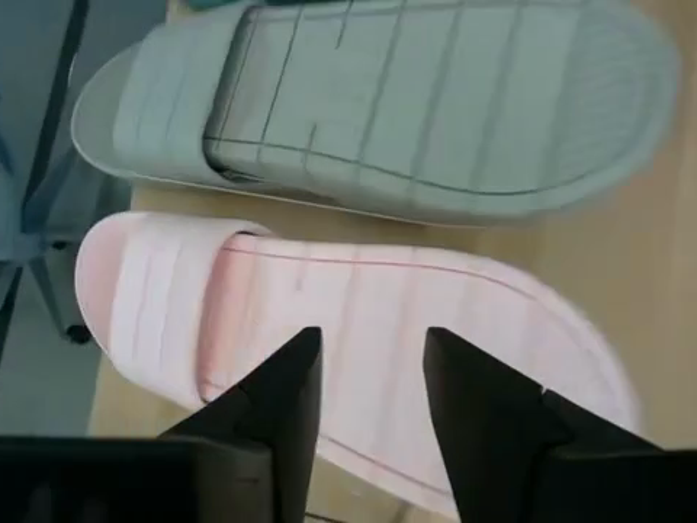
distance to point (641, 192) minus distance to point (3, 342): -117 cm
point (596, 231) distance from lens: 37 cm
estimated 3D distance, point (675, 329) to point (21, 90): 211 cm
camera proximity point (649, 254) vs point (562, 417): point (562, 417)
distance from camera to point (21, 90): 170 cm
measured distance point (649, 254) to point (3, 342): 185 cm
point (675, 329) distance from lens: 35 cm
